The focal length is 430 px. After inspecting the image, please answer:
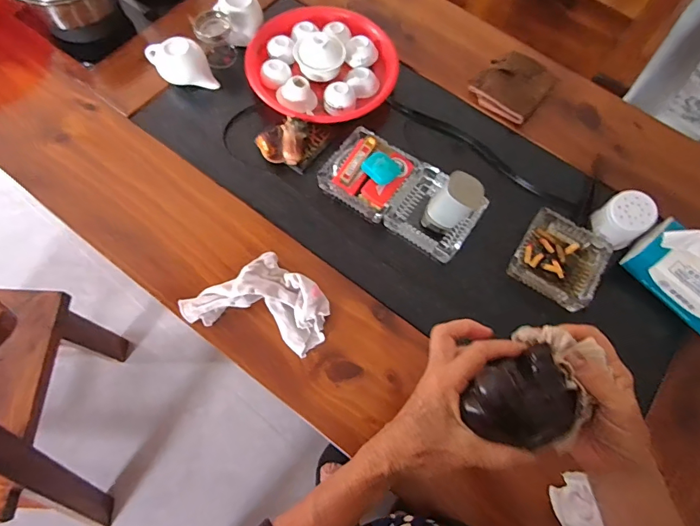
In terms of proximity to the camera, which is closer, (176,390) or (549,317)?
(549,317)

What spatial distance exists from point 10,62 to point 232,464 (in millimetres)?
1041

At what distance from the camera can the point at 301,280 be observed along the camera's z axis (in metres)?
0.584

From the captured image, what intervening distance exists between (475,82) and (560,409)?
0.612 metres

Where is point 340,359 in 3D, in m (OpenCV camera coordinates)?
(-0.012, 0.130, 0.579)

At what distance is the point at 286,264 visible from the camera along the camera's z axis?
0.634 m

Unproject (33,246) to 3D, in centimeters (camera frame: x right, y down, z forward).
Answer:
(-97.3, -4.9, 135.0)

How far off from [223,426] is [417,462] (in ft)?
3.502

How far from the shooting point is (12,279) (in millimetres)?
1320

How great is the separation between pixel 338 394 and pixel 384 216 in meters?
0.268

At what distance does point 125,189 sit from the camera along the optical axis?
0.674 meters

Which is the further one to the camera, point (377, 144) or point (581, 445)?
point (377, 144)

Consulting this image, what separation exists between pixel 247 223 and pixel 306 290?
155mm

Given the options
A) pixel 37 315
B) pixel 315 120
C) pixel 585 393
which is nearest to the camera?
pixel 585 393

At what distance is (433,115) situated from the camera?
30.21 inches

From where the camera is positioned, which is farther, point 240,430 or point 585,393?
point 240,430

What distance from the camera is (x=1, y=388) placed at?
0.876m

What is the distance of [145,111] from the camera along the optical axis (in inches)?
28.78

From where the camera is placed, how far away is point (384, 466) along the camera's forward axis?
309 mm

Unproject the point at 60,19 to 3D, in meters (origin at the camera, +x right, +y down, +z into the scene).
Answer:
(-0.485, -0.408, 0.745)

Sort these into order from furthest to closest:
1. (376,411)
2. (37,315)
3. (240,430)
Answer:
(240,430)
(37,315)
(376,411)

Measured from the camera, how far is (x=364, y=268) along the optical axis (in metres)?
0.648

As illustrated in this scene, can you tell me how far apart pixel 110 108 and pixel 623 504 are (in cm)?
86.1
